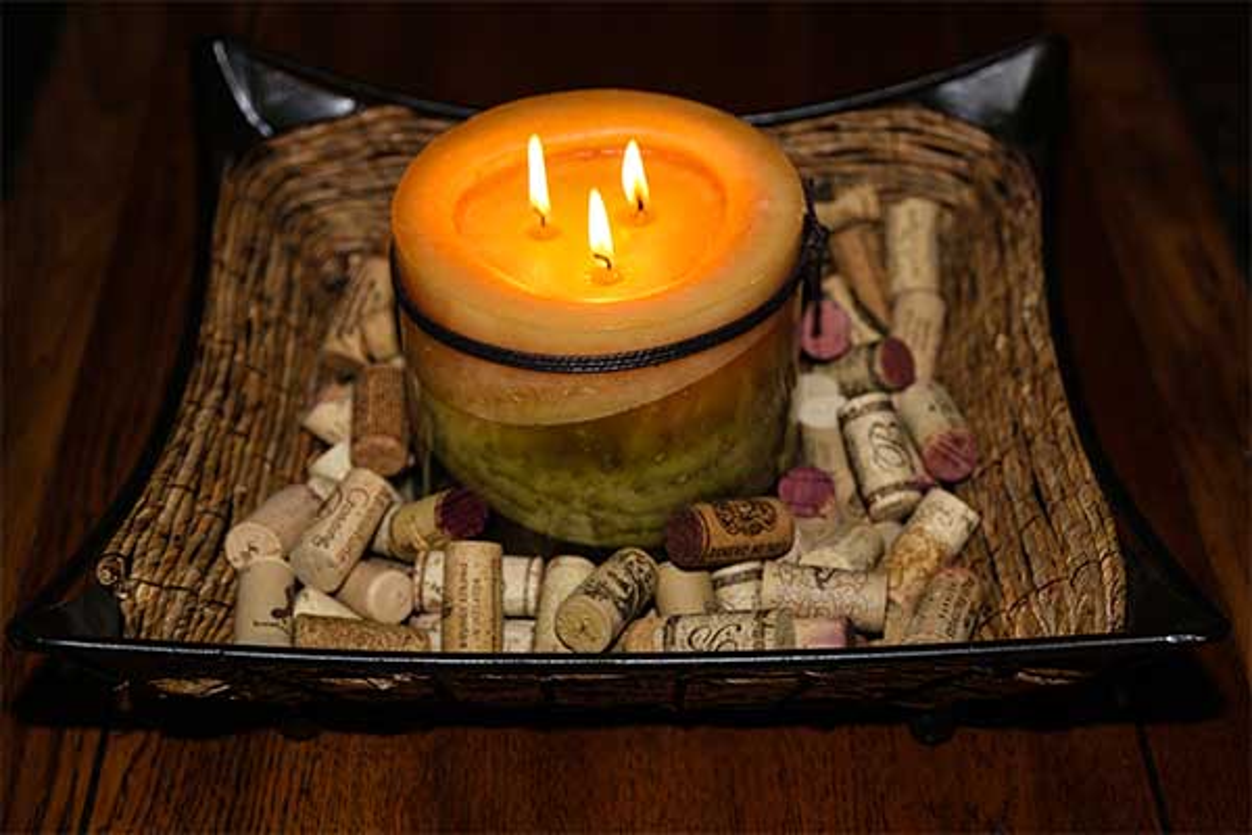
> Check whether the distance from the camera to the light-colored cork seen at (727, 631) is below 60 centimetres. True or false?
false
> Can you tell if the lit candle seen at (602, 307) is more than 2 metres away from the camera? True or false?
false
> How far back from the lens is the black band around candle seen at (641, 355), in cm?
Looks like 89.1 centimetres.
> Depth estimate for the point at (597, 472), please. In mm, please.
Maybe 933 millimetres.
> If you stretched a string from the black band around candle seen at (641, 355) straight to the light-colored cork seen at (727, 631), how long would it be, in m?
Roughly 0.106 metres in a straight line.
